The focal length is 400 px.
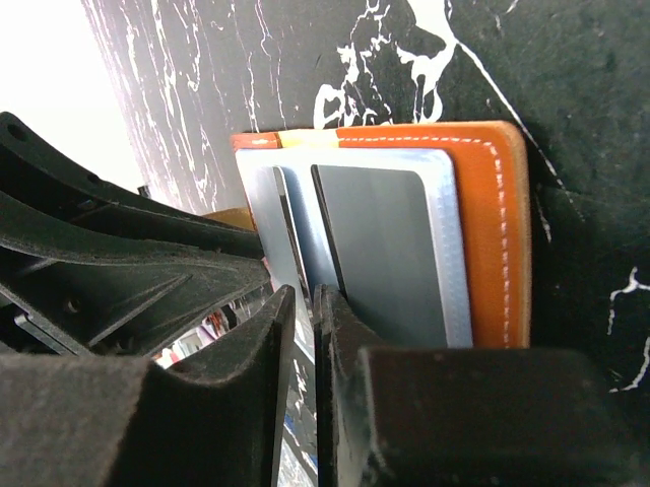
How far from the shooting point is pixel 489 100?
76mm

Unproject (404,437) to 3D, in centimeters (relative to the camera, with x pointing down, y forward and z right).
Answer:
(1.5, 3.1, 0.6)

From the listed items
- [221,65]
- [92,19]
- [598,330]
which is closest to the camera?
[598,330]

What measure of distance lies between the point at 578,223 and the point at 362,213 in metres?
0.05

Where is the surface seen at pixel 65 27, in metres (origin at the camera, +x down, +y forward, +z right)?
(-0.291, 0.524, -0.345)

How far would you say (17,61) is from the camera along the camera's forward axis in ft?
1.68

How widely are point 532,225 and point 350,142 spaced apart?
50 mm

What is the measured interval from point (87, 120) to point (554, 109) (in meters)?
0.67

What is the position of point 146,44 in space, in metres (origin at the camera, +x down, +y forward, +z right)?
(-0.149, 0.290, -0.131)

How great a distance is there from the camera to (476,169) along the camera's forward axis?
72 millimetres

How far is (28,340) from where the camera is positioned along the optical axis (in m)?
0.15

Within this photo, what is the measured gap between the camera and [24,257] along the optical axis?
0.14 meters

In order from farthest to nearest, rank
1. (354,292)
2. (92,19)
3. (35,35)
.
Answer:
(35,35), (92,19), (354,292)

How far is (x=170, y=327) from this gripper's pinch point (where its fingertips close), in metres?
0.07

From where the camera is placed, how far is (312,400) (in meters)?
0.26

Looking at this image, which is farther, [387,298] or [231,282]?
[231,282]

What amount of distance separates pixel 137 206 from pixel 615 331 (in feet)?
0.56

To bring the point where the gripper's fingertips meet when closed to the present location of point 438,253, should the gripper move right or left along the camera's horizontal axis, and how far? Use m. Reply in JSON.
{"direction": "right", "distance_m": 0.033}

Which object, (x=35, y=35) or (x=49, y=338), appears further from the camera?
(x=35, y=35)

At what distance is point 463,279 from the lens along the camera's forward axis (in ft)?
0.27

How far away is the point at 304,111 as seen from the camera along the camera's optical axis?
0.14 meters

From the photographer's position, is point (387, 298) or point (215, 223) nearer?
point (387, 298)

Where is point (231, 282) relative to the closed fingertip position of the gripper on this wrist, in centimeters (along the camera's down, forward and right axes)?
(-0.1, 3.2, -3.5)

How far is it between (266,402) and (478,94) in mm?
74

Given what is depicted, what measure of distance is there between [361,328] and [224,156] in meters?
0.16

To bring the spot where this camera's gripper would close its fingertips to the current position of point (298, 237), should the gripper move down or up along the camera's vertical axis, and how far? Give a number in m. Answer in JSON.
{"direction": "up", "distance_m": 0.020}

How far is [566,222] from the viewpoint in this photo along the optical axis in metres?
0.07
